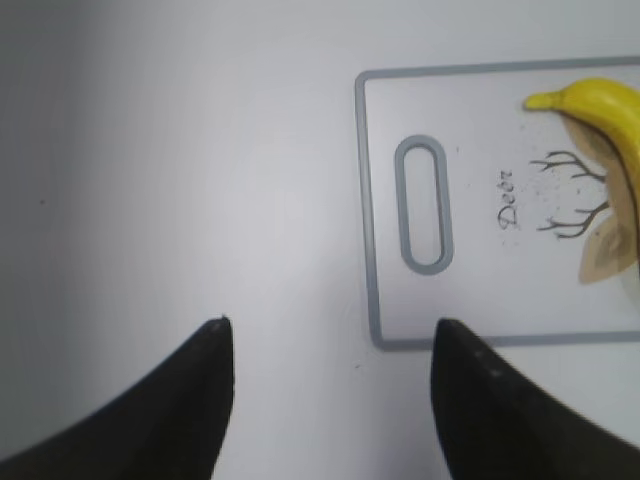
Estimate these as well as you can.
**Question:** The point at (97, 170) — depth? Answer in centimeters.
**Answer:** 40.2

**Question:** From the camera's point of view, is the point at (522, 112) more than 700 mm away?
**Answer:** No

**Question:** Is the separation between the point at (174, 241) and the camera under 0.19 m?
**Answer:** No

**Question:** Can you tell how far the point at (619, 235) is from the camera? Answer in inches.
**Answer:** 14.9

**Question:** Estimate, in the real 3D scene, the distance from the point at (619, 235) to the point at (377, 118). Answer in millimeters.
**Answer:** 206

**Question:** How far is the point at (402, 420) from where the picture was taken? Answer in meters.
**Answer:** 0.379

